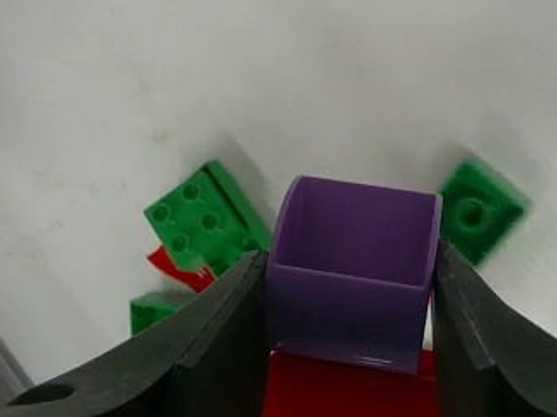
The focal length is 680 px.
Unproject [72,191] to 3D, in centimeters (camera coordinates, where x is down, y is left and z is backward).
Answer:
(-0.9, 10.5, -36.6)

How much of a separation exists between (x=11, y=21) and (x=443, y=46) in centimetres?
23.1

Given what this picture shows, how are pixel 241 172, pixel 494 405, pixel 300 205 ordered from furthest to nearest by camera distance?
1. pixel 241 172
2. pixel 300 205
3. pixel 494 405

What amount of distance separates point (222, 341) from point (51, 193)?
0.973ft

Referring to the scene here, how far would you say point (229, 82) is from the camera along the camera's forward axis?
0.315 meters

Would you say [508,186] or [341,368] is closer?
[341,368]

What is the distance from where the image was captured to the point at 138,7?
331 millimetres

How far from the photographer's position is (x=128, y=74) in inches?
13.35

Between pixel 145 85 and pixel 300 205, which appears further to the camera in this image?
pixel 145 85

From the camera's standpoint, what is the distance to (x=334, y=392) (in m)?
0.148

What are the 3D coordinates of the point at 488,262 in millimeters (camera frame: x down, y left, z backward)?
(23, -87, -273)

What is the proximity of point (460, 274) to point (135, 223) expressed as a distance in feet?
0.836

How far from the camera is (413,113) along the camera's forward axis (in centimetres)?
27.7

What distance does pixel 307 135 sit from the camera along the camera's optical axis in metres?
0.301

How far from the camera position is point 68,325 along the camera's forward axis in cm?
38.2

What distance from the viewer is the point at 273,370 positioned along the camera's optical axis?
15.1cm

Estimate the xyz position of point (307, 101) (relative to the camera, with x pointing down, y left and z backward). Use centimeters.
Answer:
(-4.8, -1.3, -29.8)

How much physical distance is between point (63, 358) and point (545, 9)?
11.96 inches

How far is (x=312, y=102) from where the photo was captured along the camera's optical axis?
0.976 ft

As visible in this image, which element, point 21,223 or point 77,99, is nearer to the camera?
point 77,99

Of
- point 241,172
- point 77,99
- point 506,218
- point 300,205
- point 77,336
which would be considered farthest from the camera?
point 77,336

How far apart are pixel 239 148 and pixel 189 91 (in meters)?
0.037

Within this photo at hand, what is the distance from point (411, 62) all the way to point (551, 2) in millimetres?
61
